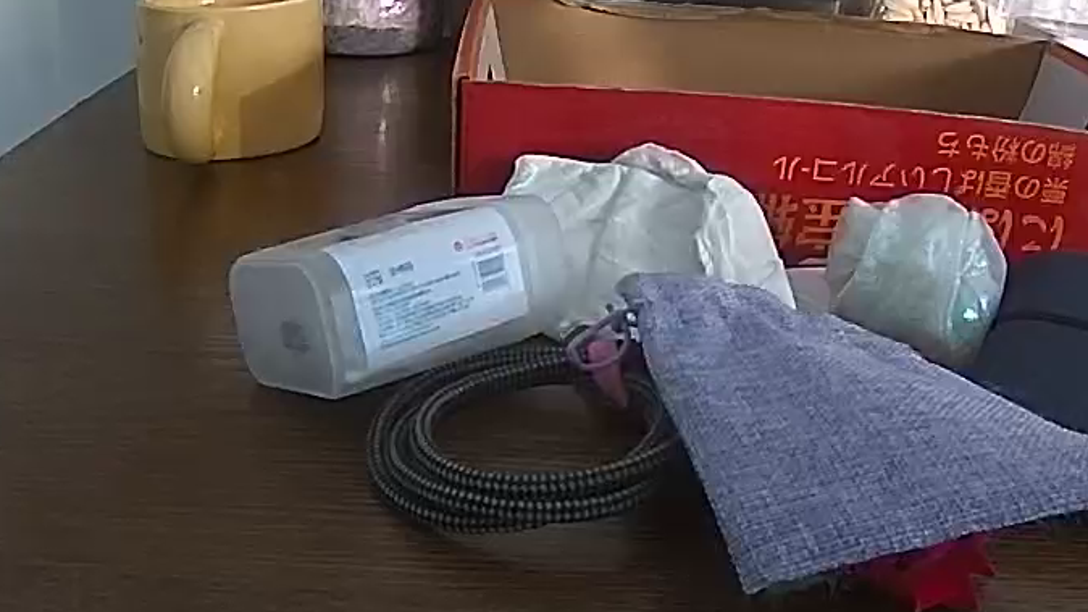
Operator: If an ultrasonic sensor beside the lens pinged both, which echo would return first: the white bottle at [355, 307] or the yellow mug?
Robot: the white bottle
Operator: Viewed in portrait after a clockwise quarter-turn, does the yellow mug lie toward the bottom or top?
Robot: top
